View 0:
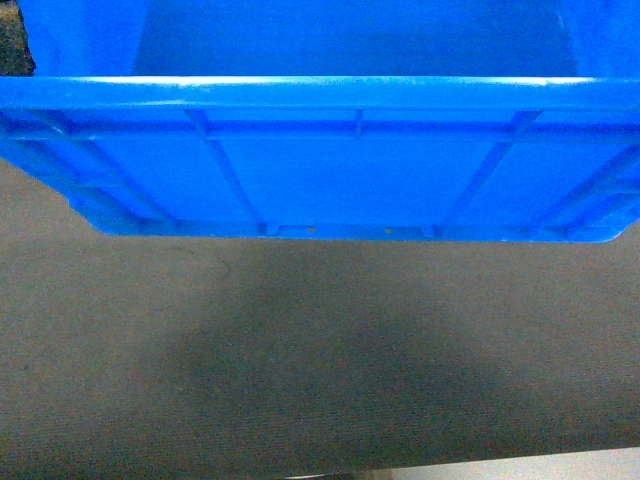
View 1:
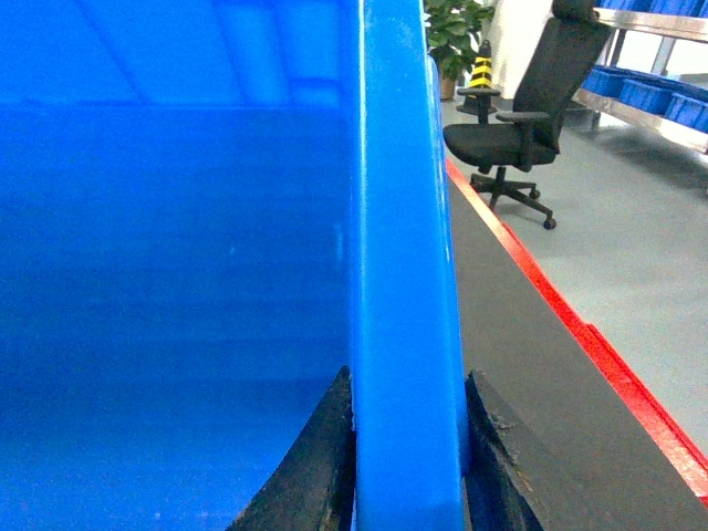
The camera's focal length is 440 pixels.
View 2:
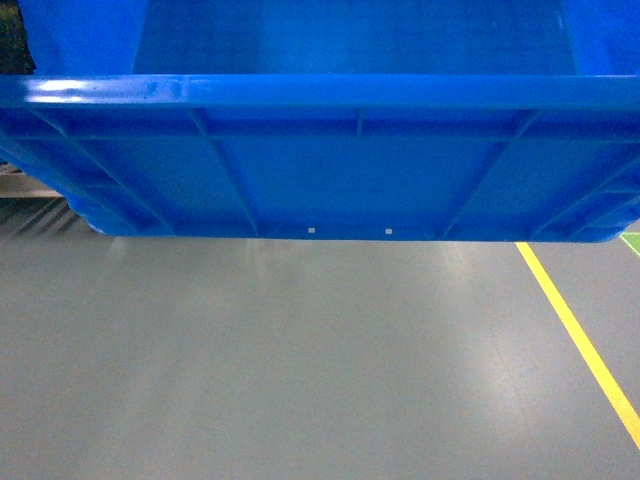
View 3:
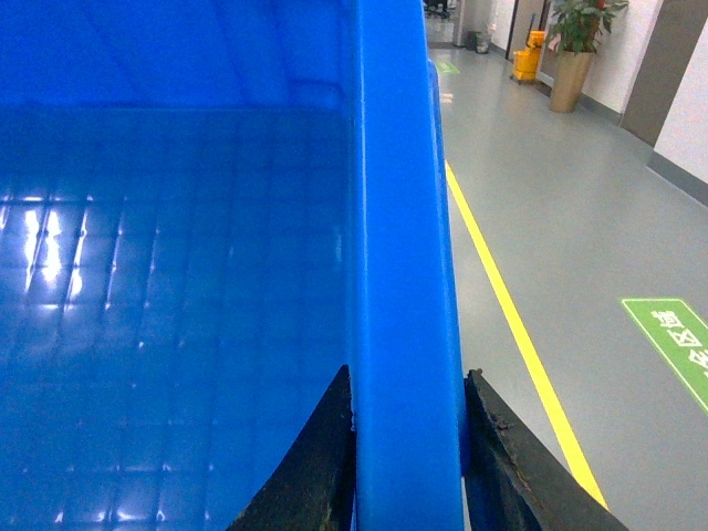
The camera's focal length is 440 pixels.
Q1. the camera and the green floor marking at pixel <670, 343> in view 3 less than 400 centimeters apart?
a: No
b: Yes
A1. b

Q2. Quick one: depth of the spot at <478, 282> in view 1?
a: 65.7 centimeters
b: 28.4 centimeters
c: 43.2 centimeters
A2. a

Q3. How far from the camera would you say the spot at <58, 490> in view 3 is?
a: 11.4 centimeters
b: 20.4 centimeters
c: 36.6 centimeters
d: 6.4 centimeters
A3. b

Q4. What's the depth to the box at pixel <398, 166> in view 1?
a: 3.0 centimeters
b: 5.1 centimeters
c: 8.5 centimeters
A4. c

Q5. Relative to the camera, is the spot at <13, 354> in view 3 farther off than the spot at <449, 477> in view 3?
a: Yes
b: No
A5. a

